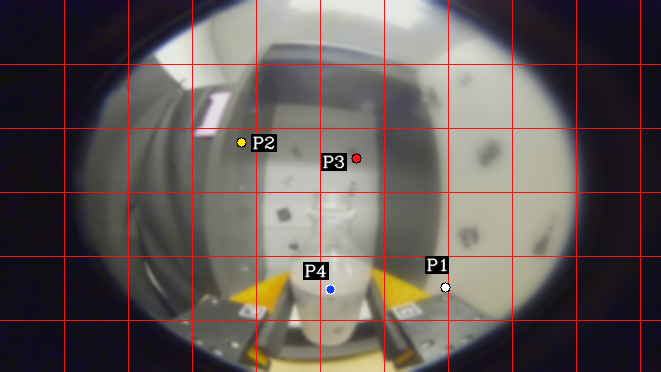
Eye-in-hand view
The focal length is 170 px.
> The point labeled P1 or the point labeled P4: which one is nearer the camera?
The point labeled P4.
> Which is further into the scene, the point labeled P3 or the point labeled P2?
The point labeled P3.
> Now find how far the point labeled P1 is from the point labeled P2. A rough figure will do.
481 mm.
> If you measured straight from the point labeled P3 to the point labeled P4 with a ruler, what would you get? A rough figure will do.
518 mm.
